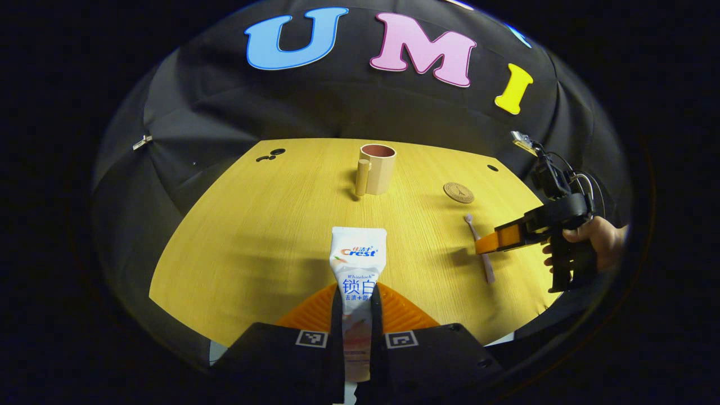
Given the surface at [325, 331] and the surface at [253, 286], the farther one from the lens is the surface at [253, 286].
From where the picture was taken, the surface at [295, 226] is about 31.4cm away.
Comparing the surface at [484, 261] with the surface at [211, 212], the object at greater depth is the surface at [211, 212].
The camera sees the surface at [487, 253] at a depth of 28.2cm.
Measured in 3D, the distance from the surface at [295, 226] to the surface at [325, 331] is 26.6cm.
The distance between the lens and the surface at [306, 259] is 26.6cm.
The segment joining the surface at [211, 212] and the surface at [484, 261] has a length of 58.9cm.
